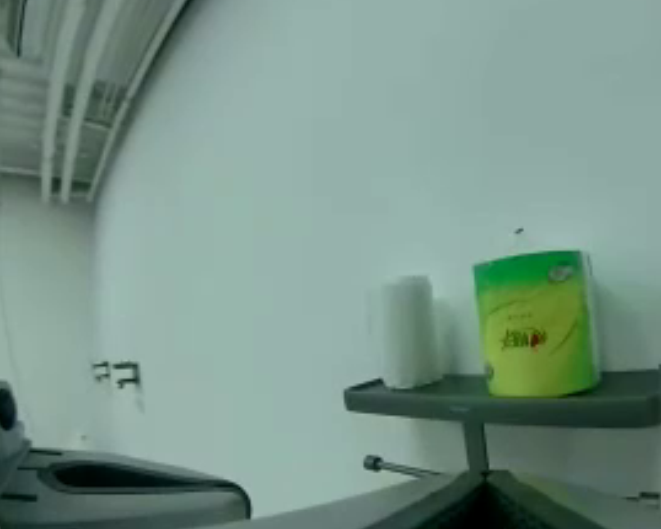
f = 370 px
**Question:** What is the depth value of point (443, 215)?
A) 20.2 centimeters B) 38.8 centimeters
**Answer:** B

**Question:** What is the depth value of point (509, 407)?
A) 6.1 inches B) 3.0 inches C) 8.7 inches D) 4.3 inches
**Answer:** C

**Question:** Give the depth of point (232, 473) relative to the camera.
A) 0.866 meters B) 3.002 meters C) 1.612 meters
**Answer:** A

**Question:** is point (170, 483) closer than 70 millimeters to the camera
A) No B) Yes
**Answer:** A

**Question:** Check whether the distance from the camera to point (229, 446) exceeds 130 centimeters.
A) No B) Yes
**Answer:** A

